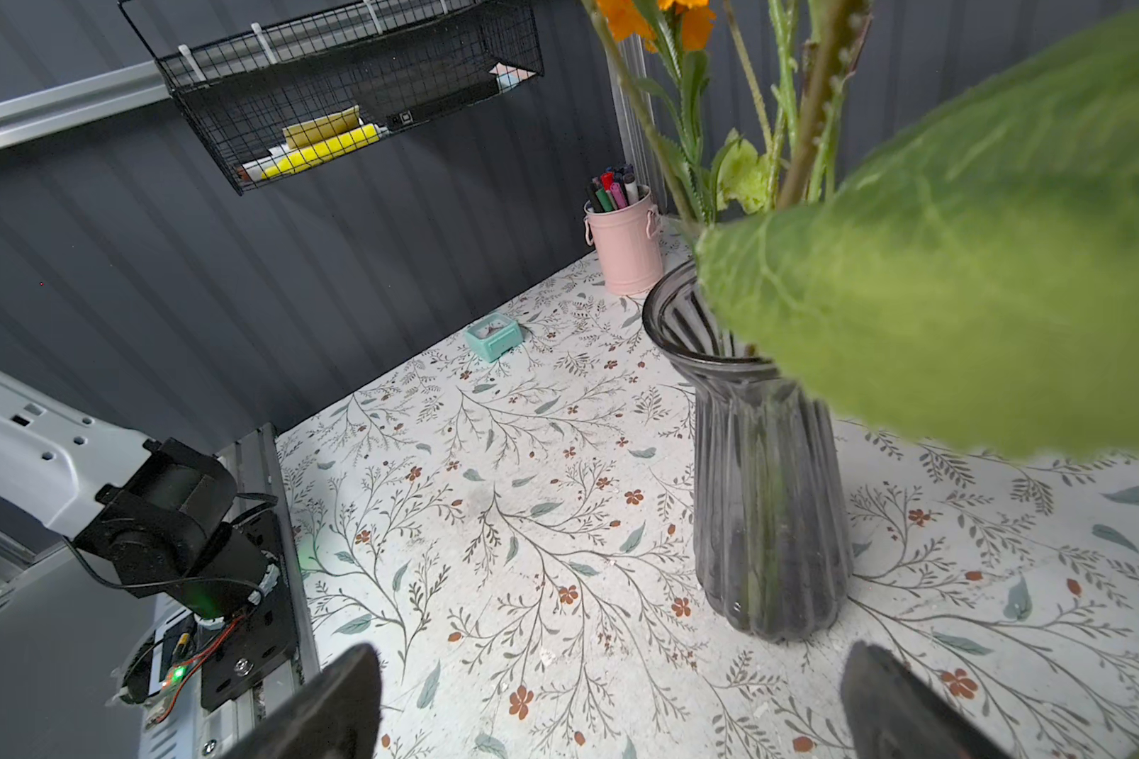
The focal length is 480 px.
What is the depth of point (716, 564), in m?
0.29
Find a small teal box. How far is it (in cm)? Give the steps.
Location: (493, 336)
Edges: (472, 350), (516, 320)
Size in the image = √((516 - 472)² + (350 - 320)²) = 53 px
Actual size ≈ 7.1 cm
Depth = focal length × actual size / size in the image = 480 × 7.1 / 53 = 64.3 cm
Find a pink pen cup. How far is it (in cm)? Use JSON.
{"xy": [624, 240], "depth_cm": 65.6}
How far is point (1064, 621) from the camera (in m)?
0.28
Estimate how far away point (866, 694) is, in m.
0.09
